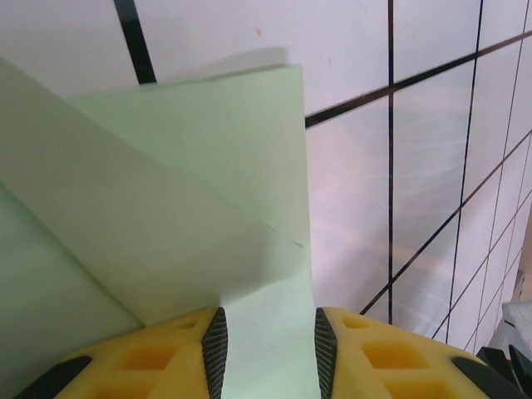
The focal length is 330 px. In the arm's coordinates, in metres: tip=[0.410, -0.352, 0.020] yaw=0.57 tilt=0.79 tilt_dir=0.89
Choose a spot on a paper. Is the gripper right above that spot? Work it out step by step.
Paper: at (190, 208)
Spot straight below the gripper: (245, 306)
Gap right in the image ≈ -0.017 m
Gap up in the image ≈ 0.035 m
Image right, in the arm's axes = (cos(yaw), sin(yaw)) = (cos(0.57), sin(0.57)) = (0.842, 0.540)
Image up, in the arm's axes = (-sin(yaw), cos(yaw)) = (-0.540, 0.842)
Move = gap right × image right + gap up × image up = -0.017 × (0.842, 0.540) + 0.035 × (-0.540, 0.842) = (-0.033, 0.020) m
Goal = tip + move = (0.410, -0.352) + (-0.033, 0.020) = (0.377, -0.332) m
Length of the move = √((-0.033)² + 0.020²) = 0.039 m
Lined up (within 0.02 m)? 0.039 ≥ 0.02, so no
